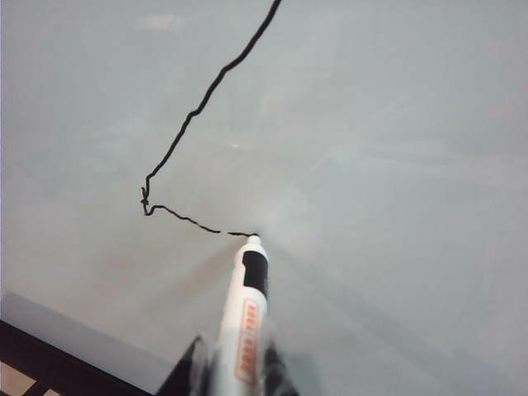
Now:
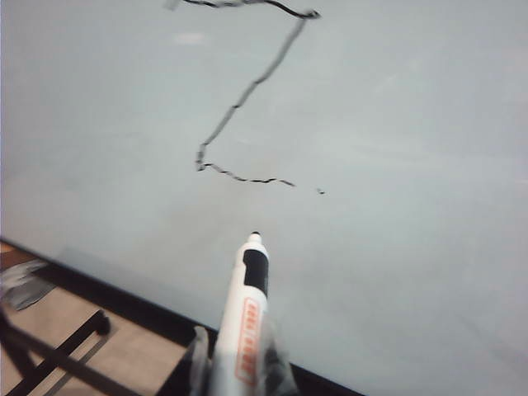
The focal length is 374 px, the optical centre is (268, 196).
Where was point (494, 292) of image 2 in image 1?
out of view
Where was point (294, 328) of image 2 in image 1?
out of view
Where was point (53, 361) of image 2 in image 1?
out of view
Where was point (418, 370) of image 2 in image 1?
out of view
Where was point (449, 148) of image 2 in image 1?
out of view
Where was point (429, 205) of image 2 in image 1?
out of view
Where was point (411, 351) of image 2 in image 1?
out of view
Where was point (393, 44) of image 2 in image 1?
out of view
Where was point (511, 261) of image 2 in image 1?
out of view
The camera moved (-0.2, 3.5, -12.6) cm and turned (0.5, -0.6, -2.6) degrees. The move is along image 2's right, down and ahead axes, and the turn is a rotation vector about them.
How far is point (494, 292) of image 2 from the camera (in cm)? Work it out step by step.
Match in image 1: out of view, so can't triangulate
Estimated depth ≈ 27.2 cm
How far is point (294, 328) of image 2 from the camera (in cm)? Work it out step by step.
Match in image 1: out of view, so can't triangulate
Estimated depth ≈ 39.8 cm
